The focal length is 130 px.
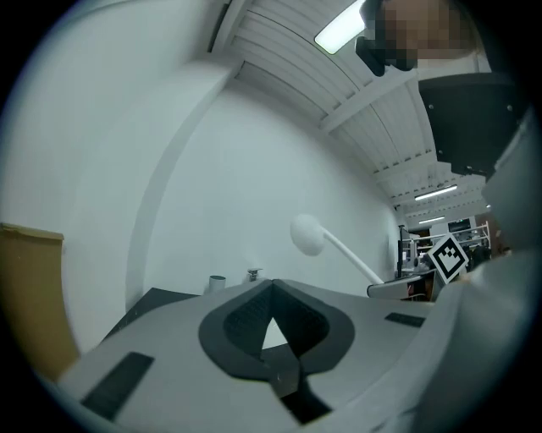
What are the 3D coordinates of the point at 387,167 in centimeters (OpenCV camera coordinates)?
(261.3, -109.5, 221.6)

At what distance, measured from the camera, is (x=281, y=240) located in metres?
0.947

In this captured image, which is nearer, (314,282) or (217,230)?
(217,230)

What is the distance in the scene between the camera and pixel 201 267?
0.652 meters

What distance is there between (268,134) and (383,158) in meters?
2.591

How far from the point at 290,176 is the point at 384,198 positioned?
328.6 centimetres

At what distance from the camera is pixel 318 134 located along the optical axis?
153.2 centimetres

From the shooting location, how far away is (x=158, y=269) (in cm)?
53.1

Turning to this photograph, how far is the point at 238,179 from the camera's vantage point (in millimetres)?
858

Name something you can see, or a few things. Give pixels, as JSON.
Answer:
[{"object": "brush", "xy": [307, 235]}]

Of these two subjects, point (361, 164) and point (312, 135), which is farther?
point (361, 164)

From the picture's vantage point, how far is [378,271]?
1.876 meters

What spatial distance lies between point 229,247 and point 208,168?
20.93 inches

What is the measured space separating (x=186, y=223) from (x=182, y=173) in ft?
1.030

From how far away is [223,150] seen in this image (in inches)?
32.79

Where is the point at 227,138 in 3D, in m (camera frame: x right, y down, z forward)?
(-0.342, -0.599, 0.865)

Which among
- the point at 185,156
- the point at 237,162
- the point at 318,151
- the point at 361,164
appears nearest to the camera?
the point at 185,156

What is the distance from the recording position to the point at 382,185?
8.664 feet
